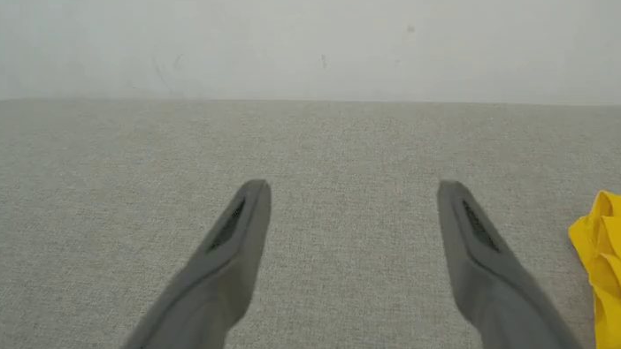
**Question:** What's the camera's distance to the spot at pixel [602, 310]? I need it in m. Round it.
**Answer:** 0.22 m

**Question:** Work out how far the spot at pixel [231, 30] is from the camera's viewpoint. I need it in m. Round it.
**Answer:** 0.65 m

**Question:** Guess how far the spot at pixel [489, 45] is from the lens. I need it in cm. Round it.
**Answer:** 58 cm

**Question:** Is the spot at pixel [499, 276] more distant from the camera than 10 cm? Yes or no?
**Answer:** no

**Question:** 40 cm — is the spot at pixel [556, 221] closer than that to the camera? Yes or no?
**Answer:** yes

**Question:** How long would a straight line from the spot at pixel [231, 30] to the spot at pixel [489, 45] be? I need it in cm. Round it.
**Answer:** 38 cm

